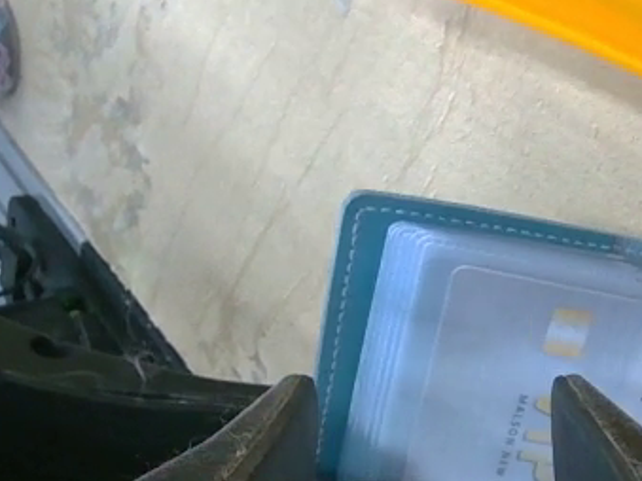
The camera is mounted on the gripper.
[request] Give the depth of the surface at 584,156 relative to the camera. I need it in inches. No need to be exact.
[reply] 7 inches
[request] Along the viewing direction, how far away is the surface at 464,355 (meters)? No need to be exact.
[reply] 0.17 meters
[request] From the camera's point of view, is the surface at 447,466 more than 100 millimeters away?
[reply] yes
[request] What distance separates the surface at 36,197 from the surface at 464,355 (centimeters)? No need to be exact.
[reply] 34 centimeters
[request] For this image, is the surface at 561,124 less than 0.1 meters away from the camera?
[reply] no
